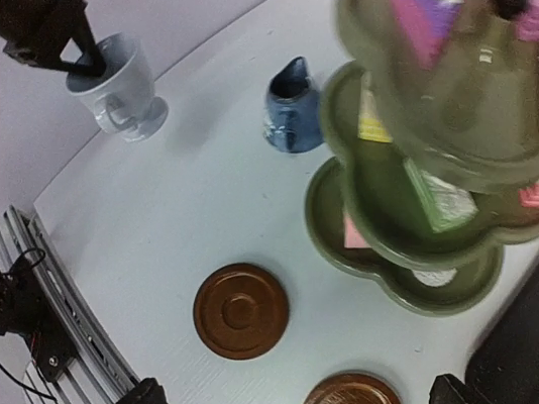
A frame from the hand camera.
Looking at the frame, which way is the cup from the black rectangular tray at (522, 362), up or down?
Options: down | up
up
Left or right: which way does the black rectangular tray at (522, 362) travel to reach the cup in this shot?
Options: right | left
left
